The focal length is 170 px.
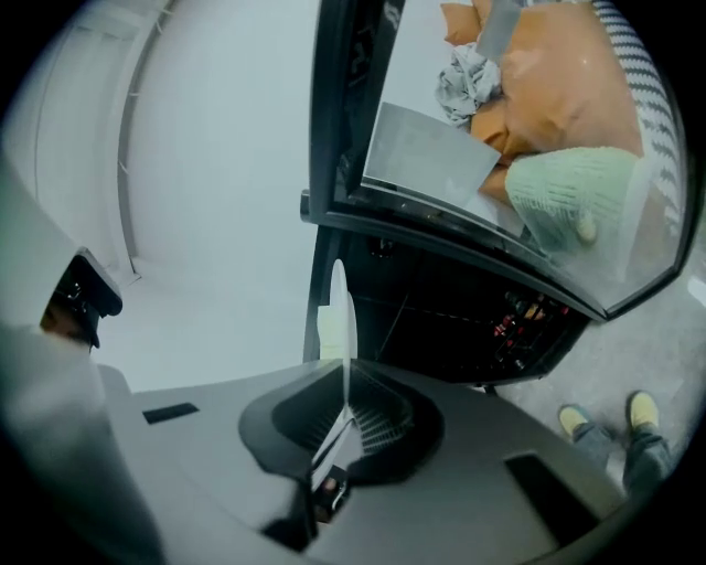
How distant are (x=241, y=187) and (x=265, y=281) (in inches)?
18.99

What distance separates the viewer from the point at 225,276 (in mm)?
835

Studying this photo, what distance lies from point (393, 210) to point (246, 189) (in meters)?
0.767

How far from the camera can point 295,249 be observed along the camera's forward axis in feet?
2.417

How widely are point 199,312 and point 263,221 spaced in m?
0.722

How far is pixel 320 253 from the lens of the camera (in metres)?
0.192

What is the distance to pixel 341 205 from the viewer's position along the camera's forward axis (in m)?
0.152

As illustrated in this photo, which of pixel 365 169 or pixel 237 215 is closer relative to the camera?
pixel 365 169

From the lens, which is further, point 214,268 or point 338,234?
point 214,268

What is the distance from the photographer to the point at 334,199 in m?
0.145

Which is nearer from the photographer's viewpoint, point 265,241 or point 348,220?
point 348,220

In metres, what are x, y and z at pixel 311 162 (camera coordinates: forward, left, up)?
(0.105, 0.030, 0.086)

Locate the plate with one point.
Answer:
[344, 313]

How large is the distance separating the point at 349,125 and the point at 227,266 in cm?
99.7

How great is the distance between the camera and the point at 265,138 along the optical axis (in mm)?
514

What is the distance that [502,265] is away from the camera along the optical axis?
17.5 centimetres

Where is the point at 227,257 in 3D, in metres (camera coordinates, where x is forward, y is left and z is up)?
(0.780, 0.683, 0.126)

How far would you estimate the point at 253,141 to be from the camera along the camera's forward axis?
519 millimetres
